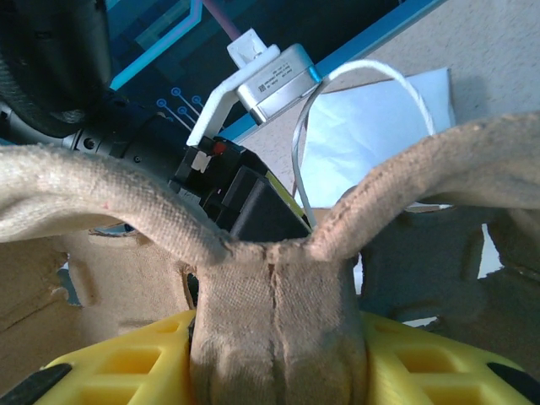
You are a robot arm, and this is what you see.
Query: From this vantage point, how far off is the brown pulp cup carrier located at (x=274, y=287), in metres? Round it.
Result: 0.06 metres
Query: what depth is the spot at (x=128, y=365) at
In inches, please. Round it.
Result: 3 inches
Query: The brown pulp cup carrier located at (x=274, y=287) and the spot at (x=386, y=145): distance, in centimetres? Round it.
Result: 42 centimetres
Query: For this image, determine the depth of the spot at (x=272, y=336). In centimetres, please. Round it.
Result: 6 centimetres
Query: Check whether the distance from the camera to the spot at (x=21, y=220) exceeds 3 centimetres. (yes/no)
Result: yes
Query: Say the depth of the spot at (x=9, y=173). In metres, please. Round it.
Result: 0.06 metres
